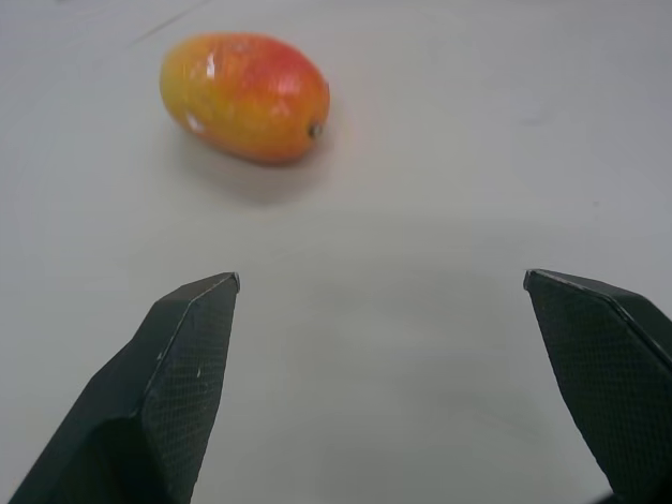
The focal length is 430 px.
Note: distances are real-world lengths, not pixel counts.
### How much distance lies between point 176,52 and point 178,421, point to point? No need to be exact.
20 cm.

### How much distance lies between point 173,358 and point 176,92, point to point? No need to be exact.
17 cm.

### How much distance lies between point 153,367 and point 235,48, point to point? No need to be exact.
17 cm.

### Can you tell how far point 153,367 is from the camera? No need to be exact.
6 cm.

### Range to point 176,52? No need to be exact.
21 cm.

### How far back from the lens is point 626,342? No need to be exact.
7 cm.

